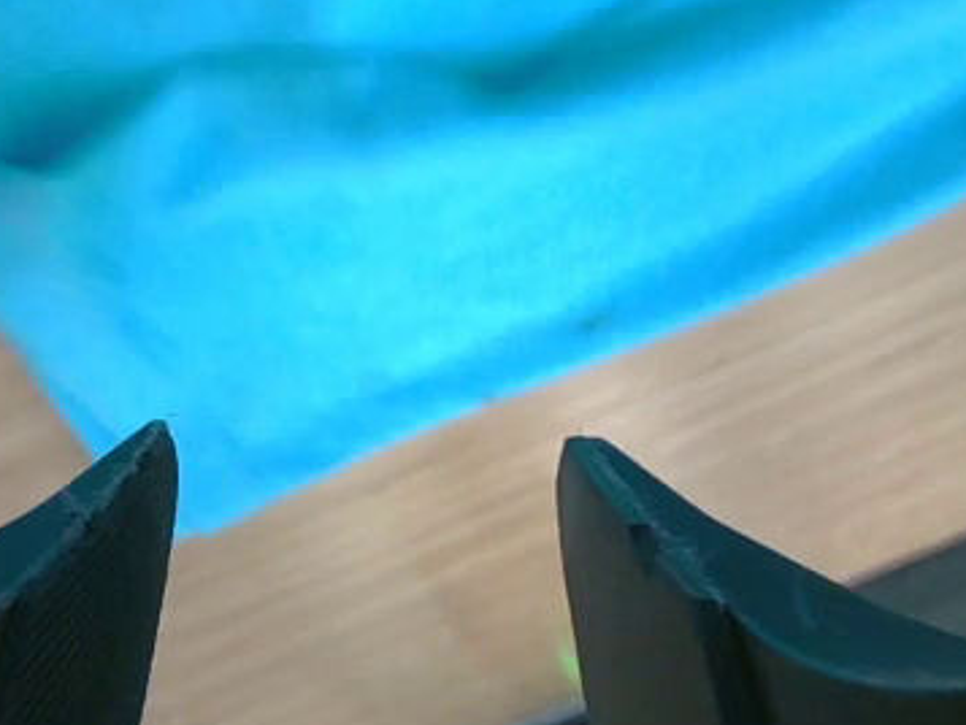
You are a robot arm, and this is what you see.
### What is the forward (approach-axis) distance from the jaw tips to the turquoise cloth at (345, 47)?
Along the gripper's pointing direction, the turquoise cloth at (345, 47) lies ahead of the fingertips by 7.9 cm.

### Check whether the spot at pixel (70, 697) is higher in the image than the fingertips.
No.

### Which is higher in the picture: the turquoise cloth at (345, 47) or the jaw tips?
In the picture, the turquoise cloth at (345, 47) appears higher than the jaw tips.

